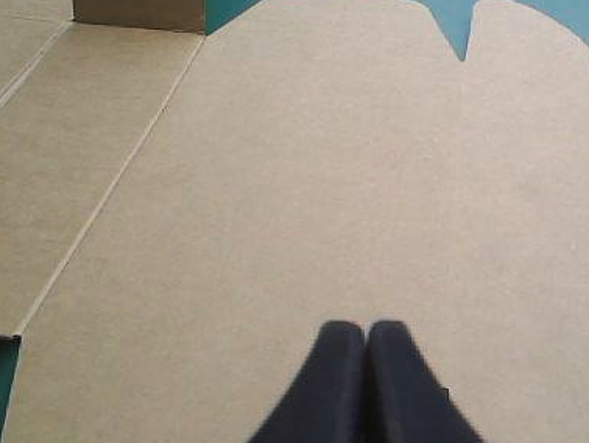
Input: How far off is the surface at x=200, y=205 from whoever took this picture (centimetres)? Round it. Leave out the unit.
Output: 41
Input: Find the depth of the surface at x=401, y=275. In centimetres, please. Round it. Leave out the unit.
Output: 37
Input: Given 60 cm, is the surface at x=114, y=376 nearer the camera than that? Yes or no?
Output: Yes.
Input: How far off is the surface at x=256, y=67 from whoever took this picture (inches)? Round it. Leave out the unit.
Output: 20
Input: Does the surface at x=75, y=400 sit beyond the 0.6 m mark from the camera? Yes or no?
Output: No.
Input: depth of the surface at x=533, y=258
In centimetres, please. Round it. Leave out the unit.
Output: 38
